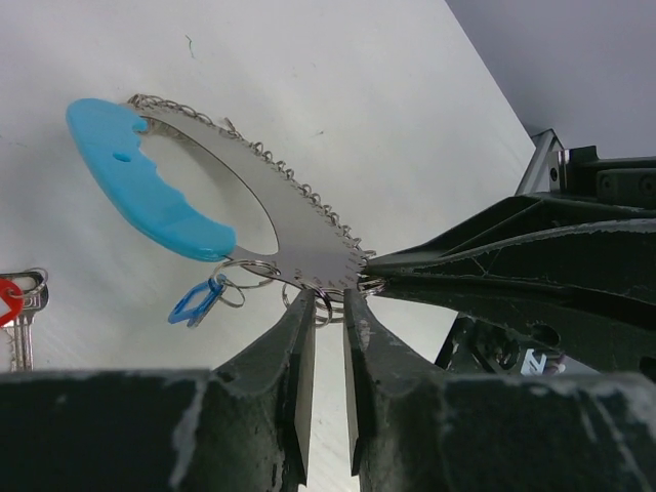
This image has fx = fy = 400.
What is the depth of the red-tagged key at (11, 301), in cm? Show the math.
Physical size ~ 1.7 cm
Opposite edges: (11, 282), (11, 320)
Size in the image = 320 - 282 = 38 px
Depth = focal length * physical size / size in the image = 400 * 1.7 / 38 = 17.9 cm
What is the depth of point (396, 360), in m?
0.083
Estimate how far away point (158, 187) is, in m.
0.149
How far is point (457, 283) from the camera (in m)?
0.154
